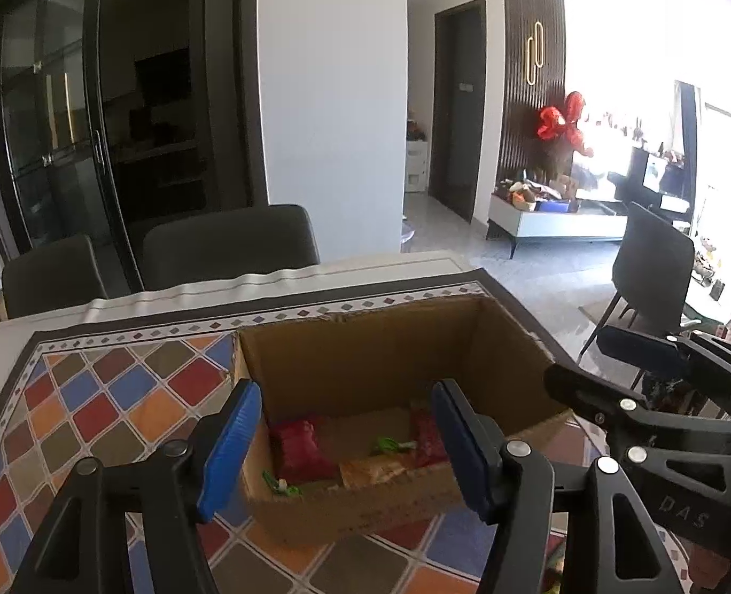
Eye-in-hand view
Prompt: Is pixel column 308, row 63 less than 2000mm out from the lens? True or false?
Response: True.

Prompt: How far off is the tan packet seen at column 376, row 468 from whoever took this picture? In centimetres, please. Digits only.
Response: 27.8

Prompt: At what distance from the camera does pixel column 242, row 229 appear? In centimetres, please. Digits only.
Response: 62.5

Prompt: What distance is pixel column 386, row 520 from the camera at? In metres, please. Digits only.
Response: 0.212

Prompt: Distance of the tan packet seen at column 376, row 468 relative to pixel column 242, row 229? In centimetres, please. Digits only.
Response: 52.7

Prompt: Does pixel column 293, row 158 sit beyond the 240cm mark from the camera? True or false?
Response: False.

